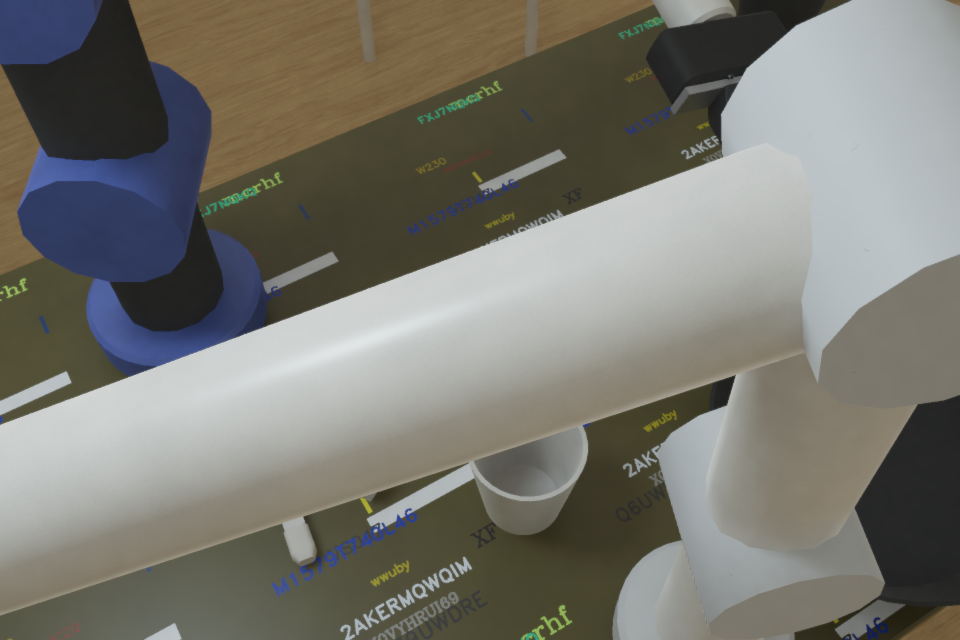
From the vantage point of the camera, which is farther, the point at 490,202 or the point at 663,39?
the point at 490,202

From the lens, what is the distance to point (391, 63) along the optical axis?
2355mm

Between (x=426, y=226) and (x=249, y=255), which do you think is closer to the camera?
(x=249, y=255)

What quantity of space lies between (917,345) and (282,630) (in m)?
0.490

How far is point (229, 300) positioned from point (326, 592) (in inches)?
9.16

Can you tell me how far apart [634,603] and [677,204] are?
40.0 cm

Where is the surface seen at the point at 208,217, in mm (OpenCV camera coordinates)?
(-230, -87, 847)

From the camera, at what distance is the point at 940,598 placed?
621 mm

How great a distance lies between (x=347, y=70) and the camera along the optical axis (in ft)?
7.682

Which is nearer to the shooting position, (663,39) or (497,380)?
(497,380)

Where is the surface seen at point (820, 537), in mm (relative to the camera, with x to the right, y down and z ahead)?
(146, 93, 429)

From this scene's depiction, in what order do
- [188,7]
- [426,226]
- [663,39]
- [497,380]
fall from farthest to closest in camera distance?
[188,7] > [426,226] > [663,39] > [497,380]

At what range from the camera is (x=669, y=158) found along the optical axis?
88.5 cm

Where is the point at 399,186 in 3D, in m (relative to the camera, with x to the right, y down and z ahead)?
(-0.070, -0.116, 0.867)

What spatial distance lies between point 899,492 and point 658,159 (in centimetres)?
34.8

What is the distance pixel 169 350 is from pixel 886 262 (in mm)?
583

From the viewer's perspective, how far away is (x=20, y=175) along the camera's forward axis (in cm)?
215.6

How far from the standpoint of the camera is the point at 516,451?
69.8 cm

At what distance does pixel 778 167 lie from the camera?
0.278 m

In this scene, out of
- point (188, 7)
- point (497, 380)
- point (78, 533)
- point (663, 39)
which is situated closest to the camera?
point (497, 380)

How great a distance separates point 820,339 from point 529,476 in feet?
1.494

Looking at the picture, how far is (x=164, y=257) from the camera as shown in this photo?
640 mm

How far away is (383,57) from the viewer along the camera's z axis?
2.367m
